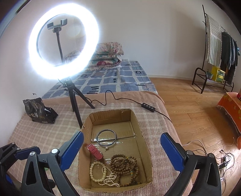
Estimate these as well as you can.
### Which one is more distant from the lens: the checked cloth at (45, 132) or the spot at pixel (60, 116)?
The spot at pixel (60, 116)

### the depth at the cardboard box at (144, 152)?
0.221 m

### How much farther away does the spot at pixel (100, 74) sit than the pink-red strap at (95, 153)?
0.699 m

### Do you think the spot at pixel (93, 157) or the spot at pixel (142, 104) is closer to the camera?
The spot at pixel (93, 157)

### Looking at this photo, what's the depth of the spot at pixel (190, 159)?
0.052 m

